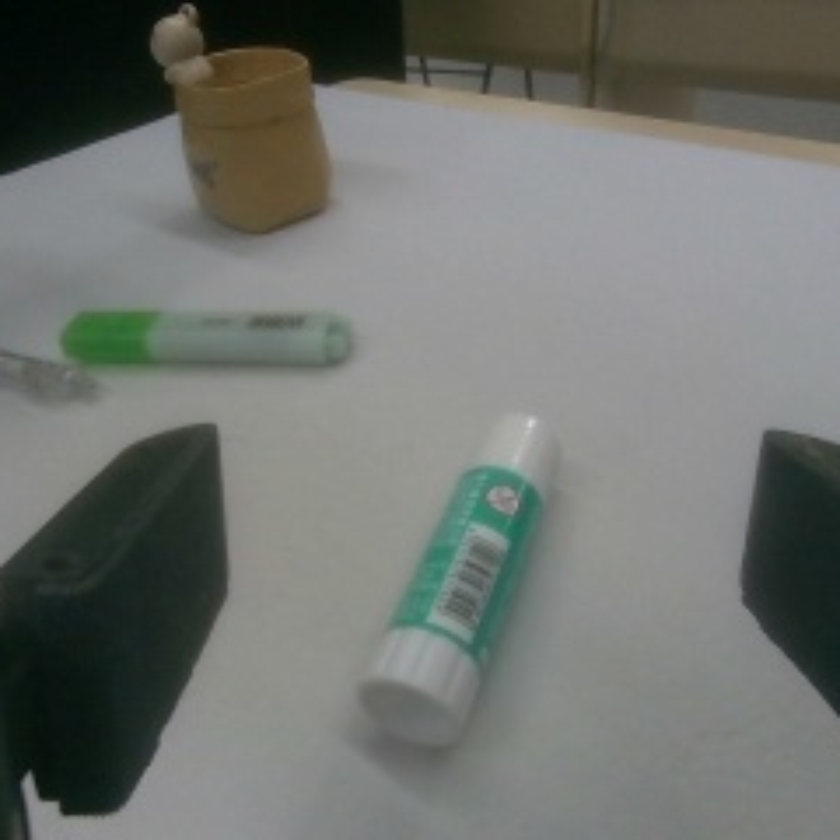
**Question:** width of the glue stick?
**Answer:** 0.022 metres

